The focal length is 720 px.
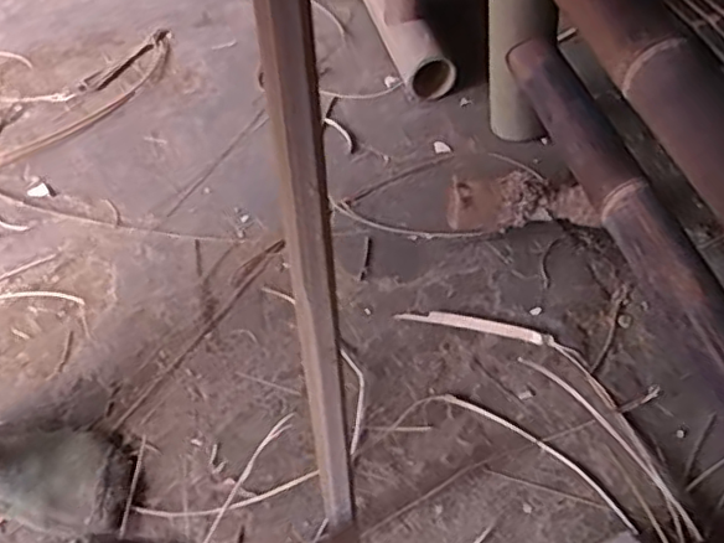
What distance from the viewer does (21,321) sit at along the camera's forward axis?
90.2cm

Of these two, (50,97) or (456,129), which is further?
(50,97)

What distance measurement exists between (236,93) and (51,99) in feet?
0.95

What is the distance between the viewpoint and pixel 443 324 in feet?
2.72

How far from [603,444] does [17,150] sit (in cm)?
89.8

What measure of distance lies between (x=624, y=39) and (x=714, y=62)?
76 millimetres

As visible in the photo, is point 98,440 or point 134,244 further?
point 134,244

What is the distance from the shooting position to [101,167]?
3.408ft

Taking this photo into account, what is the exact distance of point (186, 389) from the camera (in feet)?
2.68

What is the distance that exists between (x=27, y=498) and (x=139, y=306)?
255mm

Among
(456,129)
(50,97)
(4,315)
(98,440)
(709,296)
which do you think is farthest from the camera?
(50,97)

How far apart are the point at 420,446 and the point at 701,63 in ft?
1.47

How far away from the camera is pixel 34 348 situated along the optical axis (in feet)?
2.88

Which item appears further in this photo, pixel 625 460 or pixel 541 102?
pixel 541 102

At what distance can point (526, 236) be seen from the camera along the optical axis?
89.2 cm

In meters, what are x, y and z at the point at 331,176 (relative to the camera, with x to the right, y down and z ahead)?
(-0.040, -0.128, 0.977)

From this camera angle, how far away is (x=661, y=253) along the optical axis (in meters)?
0.65

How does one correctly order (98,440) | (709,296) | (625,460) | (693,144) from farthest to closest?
(98,440) → (625,460) → (709,296) → (693,144)

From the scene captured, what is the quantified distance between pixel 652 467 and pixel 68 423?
613 mm

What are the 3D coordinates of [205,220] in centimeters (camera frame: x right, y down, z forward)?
(-20.4, -6.7, 95.7)

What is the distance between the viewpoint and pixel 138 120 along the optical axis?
109.2cm

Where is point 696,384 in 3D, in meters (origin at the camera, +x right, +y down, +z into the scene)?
(0.344, 0.117, 0.722)

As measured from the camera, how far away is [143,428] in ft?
2.59
